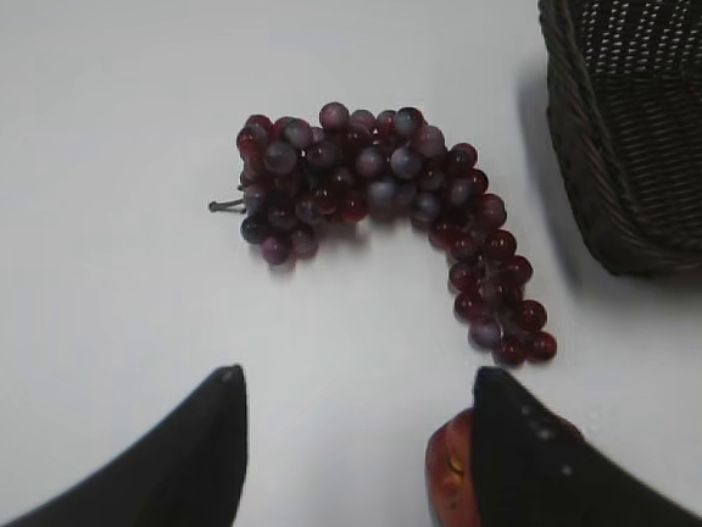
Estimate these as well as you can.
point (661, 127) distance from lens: 40 centimeters.
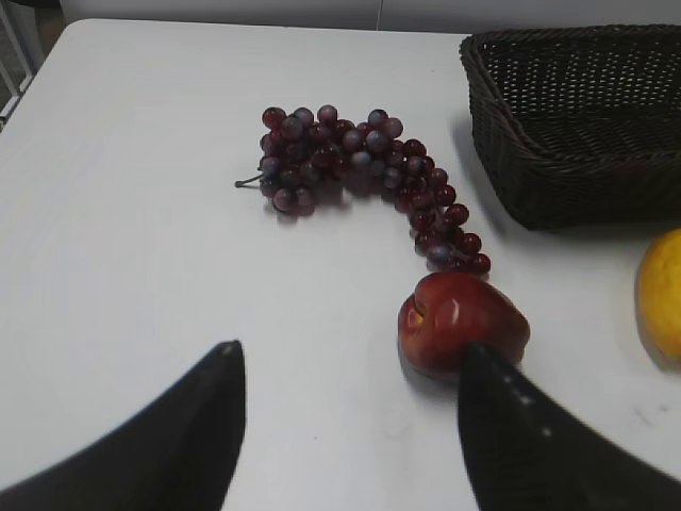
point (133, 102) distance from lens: 55 centimeters.
